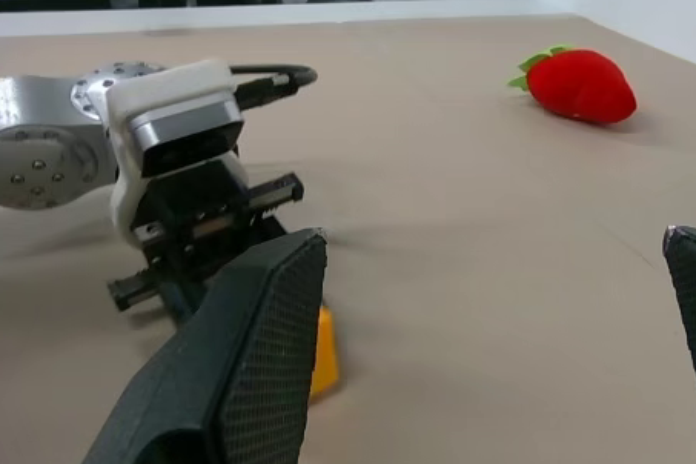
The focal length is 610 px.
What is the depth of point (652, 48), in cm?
78.5
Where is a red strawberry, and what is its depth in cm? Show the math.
Location: (576, 83)
Opposite edges: (527, 71), (634, 96)
Span in pixels = √((634 - 527)² + (96 - 71)²) = 110 px
Real span ≈ 9.3 cm
Distance = focal length × real span / span in pixels = 610 × 9.3 / 110 = 51.6 cm
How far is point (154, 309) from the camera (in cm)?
29.1
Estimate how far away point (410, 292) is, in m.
0.314
